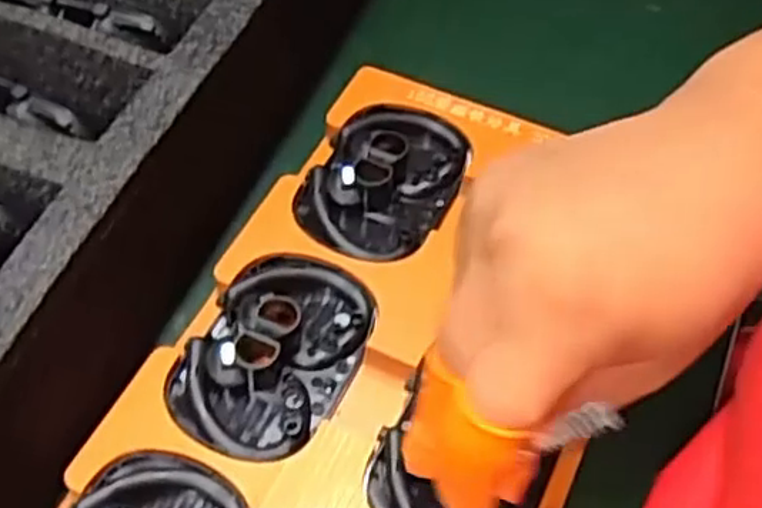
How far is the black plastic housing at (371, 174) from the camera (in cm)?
37.7
